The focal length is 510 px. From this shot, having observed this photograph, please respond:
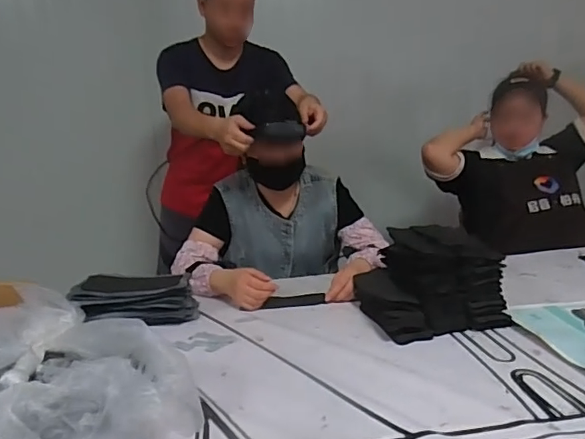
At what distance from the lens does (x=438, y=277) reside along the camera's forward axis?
89.1 centimetres

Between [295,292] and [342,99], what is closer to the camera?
[295,292]

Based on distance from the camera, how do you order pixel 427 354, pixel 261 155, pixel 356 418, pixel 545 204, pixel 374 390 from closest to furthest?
pixel 356 418 → pixel 374 390 → pixel 427 354 → pixel 261 155 → pixel 545 204

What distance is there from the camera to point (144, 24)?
2217 mm

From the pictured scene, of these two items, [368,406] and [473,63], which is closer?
[368,406]

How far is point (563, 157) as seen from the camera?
1633 mm

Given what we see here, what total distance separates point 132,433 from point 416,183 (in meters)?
2.029

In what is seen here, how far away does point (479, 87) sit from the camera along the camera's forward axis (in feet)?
7.681

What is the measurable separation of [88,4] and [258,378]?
1953 mm

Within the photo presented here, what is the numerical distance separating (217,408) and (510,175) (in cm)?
128.4

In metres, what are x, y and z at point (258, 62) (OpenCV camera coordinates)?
(-0.111, -0.516, 1.681)

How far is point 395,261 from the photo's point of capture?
3.347 feet

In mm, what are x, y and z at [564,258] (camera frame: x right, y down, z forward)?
(662, 96, 1231)

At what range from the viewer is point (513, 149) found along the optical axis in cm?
163.1

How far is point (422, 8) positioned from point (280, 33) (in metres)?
0.619

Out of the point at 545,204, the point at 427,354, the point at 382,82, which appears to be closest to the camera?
the point at 427,354

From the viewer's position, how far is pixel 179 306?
1.020 metres

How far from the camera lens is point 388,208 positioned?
8.014 feet

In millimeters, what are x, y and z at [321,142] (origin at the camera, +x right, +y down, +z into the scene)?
(133, -348, 2305)

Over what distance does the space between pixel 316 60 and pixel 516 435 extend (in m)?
1.875

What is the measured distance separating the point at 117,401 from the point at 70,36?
201.4cm

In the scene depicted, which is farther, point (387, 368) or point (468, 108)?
point (468, 108)

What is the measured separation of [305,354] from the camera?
0.846m
